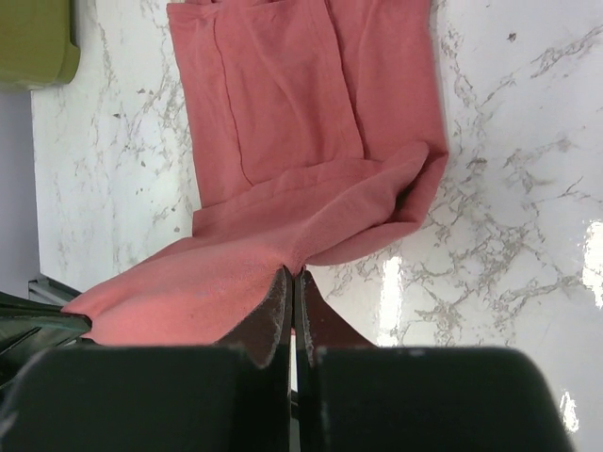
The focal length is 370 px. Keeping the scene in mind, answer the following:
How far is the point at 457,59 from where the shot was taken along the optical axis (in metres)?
0.255

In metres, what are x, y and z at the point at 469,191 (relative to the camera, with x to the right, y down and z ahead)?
(0.120, -0.025, 0.258)

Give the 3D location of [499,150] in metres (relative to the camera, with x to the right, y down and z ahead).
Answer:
(0.134, -0.052, 0.245)

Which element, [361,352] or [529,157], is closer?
[361,352]

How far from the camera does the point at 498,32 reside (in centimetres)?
23.9

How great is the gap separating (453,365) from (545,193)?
24.8 cm

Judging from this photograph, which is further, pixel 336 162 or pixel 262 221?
pixel 262 221

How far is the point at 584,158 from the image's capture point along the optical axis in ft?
0.722

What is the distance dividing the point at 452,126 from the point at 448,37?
63mm

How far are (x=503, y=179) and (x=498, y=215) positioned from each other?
0.080ft

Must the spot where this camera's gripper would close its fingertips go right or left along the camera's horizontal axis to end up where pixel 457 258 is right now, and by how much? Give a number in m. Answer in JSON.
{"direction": "right", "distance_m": 0.117}

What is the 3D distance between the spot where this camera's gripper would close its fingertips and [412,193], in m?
0.131

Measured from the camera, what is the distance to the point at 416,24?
0.854 feet

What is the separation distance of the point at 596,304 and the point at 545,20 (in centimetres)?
17.8

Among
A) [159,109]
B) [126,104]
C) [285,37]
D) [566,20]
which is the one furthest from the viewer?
[126,104]

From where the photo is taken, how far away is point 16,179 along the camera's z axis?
69.1 centimetres

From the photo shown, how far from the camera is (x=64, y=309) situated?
30.3 centimetres

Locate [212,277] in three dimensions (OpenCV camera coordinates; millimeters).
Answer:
(-40, 23, 170)

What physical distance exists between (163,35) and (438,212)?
377 mm

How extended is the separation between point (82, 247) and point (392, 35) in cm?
56.1

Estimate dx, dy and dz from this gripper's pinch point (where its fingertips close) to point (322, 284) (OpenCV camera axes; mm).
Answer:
(23, 32, 187)

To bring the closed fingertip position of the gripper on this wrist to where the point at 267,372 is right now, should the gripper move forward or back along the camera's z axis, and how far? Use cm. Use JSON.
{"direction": "back", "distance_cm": 10.5}

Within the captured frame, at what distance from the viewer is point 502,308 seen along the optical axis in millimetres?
253

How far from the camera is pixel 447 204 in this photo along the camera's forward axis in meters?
0.268

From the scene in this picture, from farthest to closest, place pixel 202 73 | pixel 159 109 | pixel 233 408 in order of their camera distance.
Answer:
pixel 159 109 > pixel 202 73 > pixel 233 408

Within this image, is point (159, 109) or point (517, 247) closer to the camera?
point (517, 247)

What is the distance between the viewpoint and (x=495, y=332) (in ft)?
0.844
